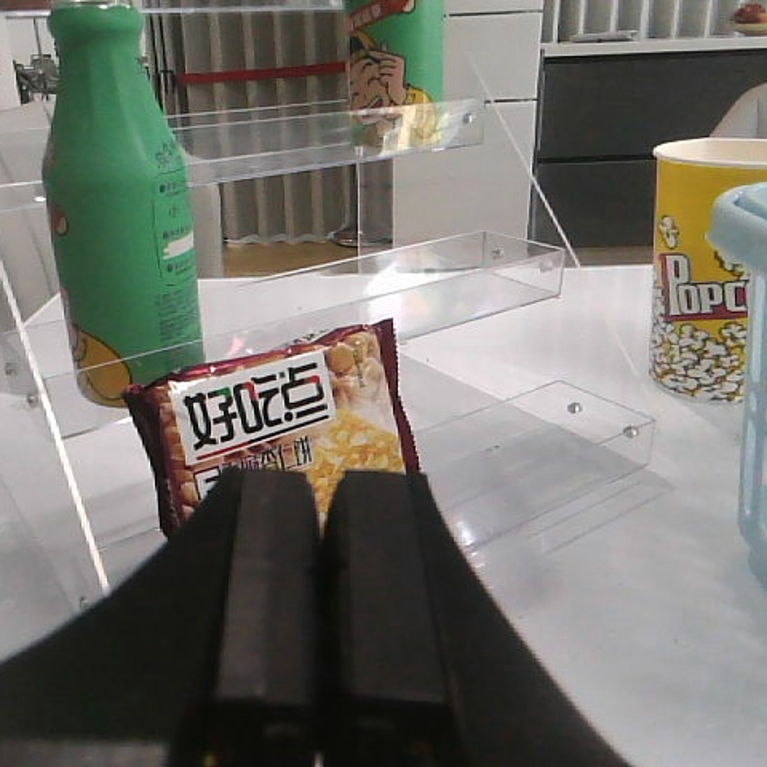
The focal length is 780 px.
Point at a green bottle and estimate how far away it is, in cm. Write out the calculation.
Location: (115, 222)
Opposite edges: (47, 212), (189, 189)
Size in pixels = √((189 − 47)² + (212 − 189)²) = 144 px
Actual size ≈ 6.5 cm
Distance = focal length × actual size ÷ size in pixels = 780 × 6.5 ÷ 144 = 35.2 cm
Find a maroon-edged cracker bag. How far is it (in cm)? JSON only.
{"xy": [278, 424], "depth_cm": 36.6}
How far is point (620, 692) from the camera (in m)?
0.335
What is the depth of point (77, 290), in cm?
36.5
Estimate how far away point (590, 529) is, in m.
0.444
